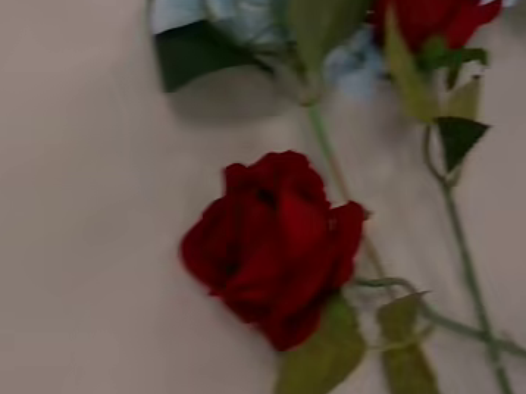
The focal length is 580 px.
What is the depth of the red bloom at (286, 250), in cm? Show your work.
True size ≈ 7.1 cm
Edge pixels: (224, 195), (334, 292)
Apparent size = sqrt((334 - 224)^2 + (292 - 195)^2) = 147 px
Depth = focal length * true size / apparent size = 580 * 7.1 / 147 = 28.0 cm
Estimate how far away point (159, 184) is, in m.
0.323
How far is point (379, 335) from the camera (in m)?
0.331
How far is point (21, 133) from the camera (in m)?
0.310
